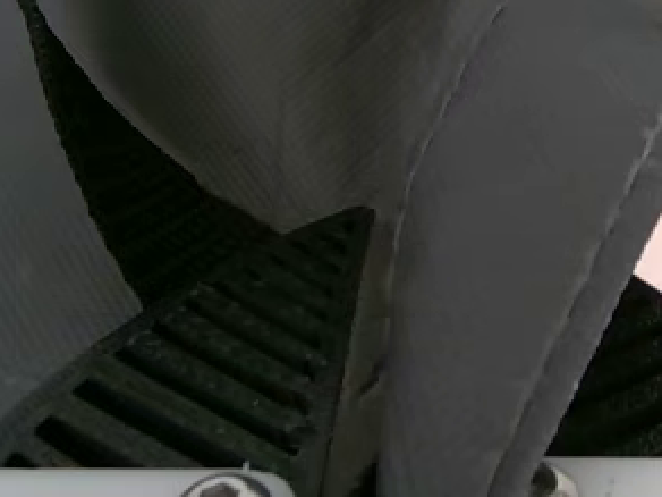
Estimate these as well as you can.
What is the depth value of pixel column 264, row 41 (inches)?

10.7

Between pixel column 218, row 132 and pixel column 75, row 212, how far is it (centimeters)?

5.1

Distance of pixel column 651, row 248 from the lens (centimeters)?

35.4

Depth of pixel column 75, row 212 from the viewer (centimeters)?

29.0

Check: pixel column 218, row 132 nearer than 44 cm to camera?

Yep.

